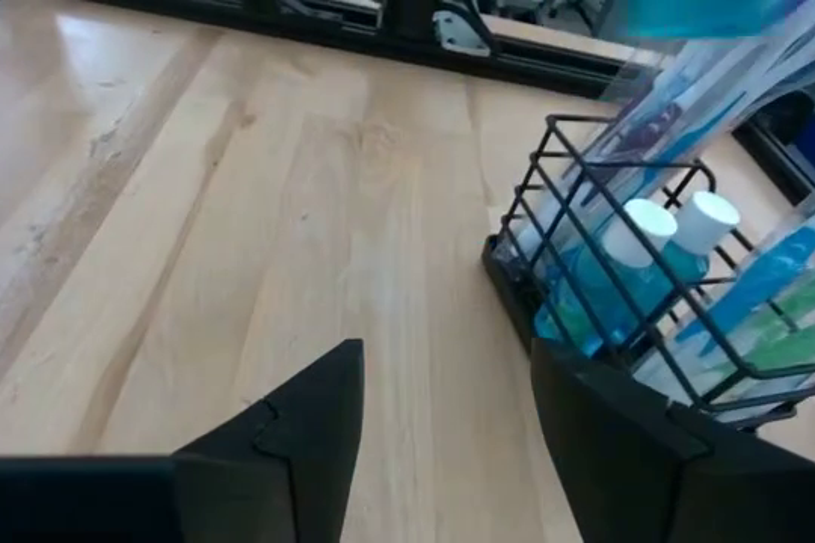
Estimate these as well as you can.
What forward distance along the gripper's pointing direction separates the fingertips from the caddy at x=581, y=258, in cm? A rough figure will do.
12
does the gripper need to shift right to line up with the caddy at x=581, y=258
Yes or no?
Yes.
